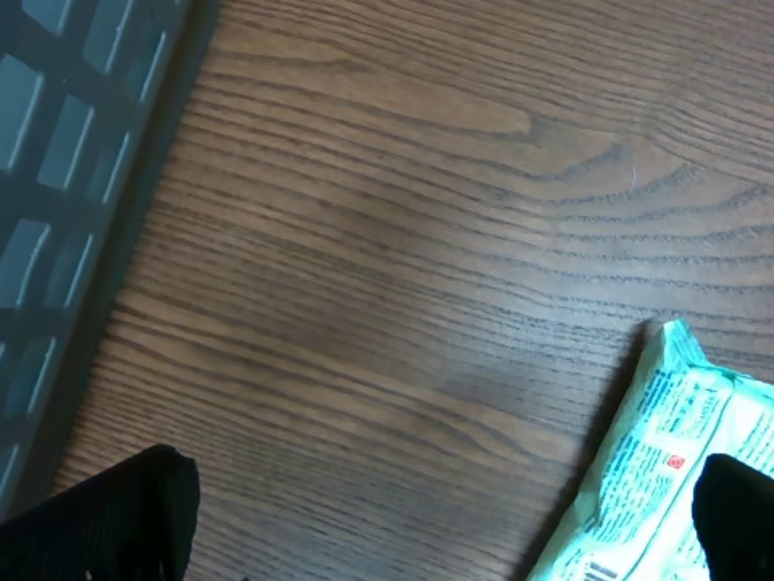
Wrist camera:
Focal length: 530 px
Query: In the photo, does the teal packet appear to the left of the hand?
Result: no
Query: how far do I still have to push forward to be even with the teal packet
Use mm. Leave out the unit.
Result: 76
